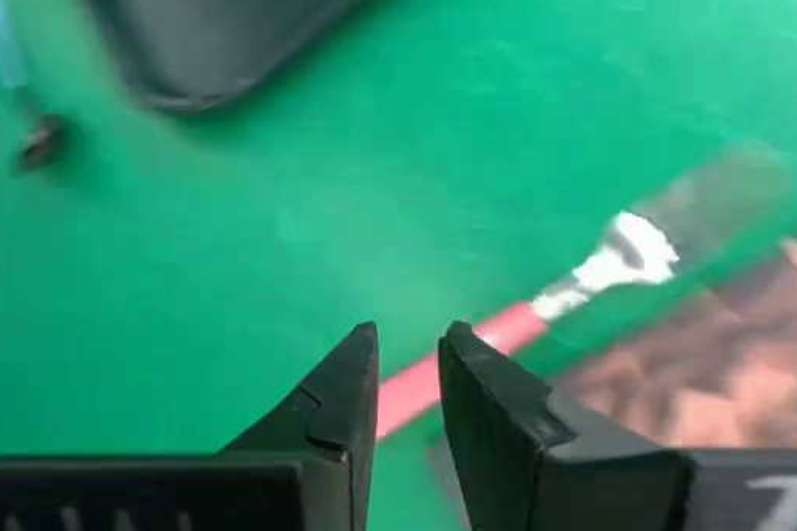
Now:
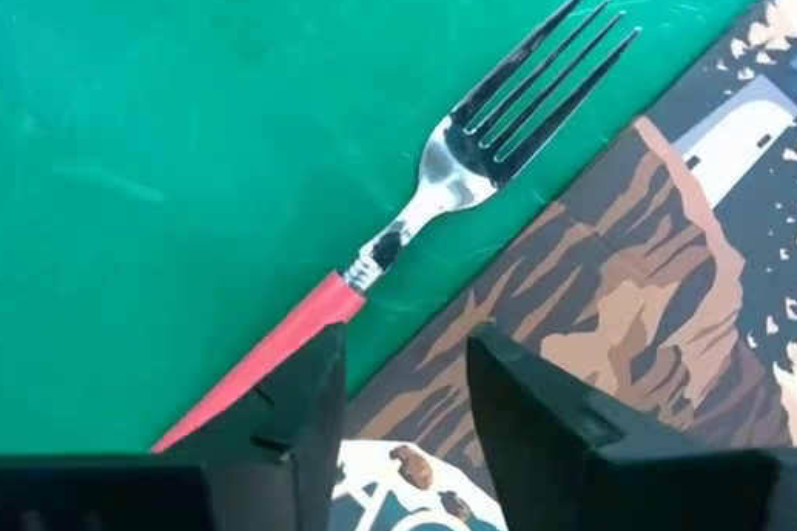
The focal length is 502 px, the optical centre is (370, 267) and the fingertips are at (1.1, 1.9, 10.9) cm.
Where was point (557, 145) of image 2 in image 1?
[720, 251]
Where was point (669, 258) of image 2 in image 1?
out of view
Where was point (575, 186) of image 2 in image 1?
[731, 282]
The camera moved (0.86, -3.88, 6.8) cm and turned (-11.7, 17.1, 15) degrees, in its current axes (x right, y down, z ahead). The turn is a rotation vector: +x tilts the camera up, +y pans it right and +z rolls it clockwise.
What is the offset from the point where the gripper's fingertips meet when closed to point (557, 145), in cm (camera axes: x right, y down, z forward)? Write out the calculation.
Same point in image 1: (720, 251)
Lens distortion: small
Corrected for the turn = (720, 251) rotated by (11.7, -17.1, -15) degrees = (515, 92)
Disparity in y = 92 - 145 = -53 px
Pixels from centre = 92 - 267 = -175 px
Depth = (focal length * move down - pixels from centre * move ahead) / disparity = (502 * (-3.88) - (-175) * 6.8) / (-53) = (-1947.76 - (-1190)) / (-53) = -757.76 / (-53) = 14.3 cm
Right of the camera = (x - centre x) * depth / focal length = (557 - 370) * 14.3 / 502 = 5.3 cm
Down from the camera = (y - centre y) * depth / focal length = (145 - 267) * 14.3 / 502 = -3.5 cm
Offset = (right, down, depth) - fingertips = (5.3, -3.5, 14.3) - (1.1, 1.9, 10.9) = (4.2, -5.4, 3.4) cm
Is that point where the fingertips would close? no
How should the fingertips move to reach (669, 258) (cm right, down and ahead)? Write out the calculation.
Same point in image 1: out of view, so can't triangulate
Depth by eye ≈ 13.9 cm
Right of the camera = (x - centre x) * depth / focal length = (669 - 370) * 13.9 / 502 = 8.3 cm
Down from the camera = (y - centre y) * depth / focal length = (258 - 267) * 13.9 / 502 = -0.2 cm
Offset = (right, down, depth) - fingertips = (8.3, -0.2, 13.9) - (1.1, 1.9, 10.9) = (7.2, -2.1, 3.0) cm
Is that point where the fingertips would close? no
